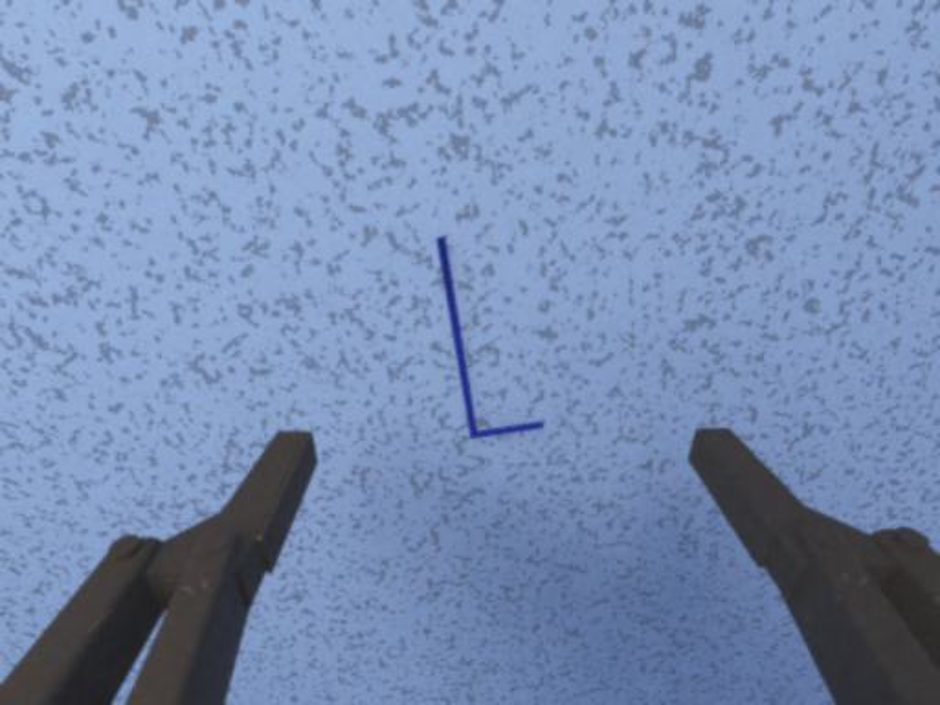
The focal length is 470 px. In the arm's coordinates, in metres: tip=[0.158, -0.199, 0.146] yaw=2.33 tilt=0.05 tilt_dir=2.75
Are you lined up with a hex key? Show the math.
Hex key: at (461, 355)
Where the gripper would land: (486, 353)
Error right in the picture ≈ -0.009 m
Error up in the picture ≈ 0.000 m
Picture right, in the arm's axes = (cos(yaw), sin(yaw)) = (cos(2.33), sin(2.33)) = (-0.688, 0.725)
Picture up, in the arm's axes = (-sin(yaw), cos(yaw)) = (-0.725, -0.688)
Move = error right * picture right + error up * picture up = -0.009 * (-0.688, 0.725) + 0.000 * (-0.725, -0.688) = (0.006, -0.007) m
New position = tip + move = (0.158, -0.199) + (0.006, -0.007) = (0.164, -0.206) m
Length of the move = sqrt(0.006^2 + (-0.007)^2) = 0.009 m
Lined up (within 0.02 m)? 0.009 < 0.02, so yes
